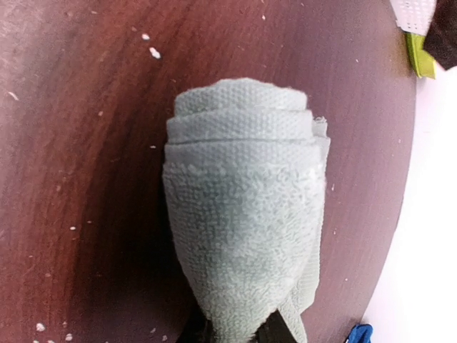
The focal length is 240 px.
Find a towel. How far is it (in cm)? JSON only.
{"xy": [246, 148], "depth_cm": 5.5}
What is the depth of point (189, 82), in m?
0.091
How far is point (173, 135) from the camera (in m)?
0.064
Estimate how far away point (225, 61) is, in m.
0.100
